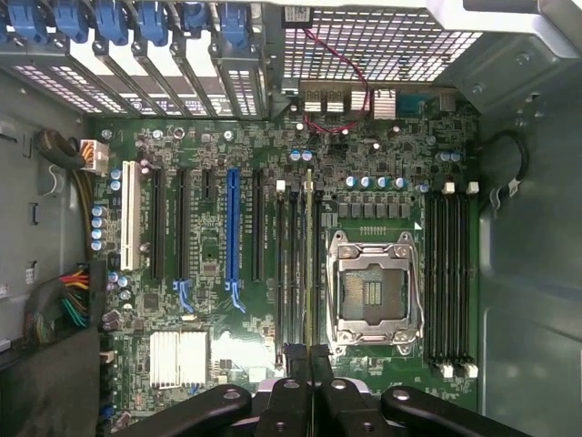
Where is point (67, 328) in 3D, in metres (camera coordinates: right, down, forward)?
(-0.160, 0.076, 0.255)

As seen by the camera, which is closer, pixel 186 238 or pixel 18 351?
pixel 18 351

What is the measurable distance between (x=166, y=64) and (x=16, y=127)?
105 millimetres

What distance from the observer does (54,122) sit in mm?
252

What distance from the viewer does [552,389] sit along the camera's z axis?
0.22m

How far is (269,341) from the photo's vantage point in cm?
29.6

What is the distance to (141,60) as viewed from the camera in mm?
195

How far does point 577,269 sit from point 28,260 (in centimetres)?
33.6

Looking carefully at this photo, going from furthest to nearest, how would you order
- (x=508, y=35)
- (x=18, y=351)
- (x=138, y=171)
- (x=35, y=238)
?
(x=138, y=171) > (x=35, y=238) > (x=18, y=351) > (x=508, y=35)

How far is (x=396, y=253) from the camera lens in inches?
11.64

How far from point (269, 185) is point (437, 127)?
0.15m

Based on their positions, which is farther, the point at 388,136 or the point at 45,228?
the point at 388,136

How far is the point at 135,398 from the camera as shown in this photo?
292 mm

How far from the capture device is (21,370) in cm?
19.0

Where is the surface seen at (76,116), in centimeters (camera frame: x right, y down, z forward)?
(-16.8, -8.4, 28.0)

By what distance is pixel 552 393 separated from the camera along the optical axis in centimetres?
22.2

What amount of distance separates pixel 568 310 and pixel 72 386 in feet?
1.03

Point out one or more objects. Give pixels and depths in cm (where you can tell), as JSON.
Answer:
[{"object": "ram", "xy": [309, 247]}, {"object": "CPU socket", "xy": [375, 290], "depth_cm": 29.7}]
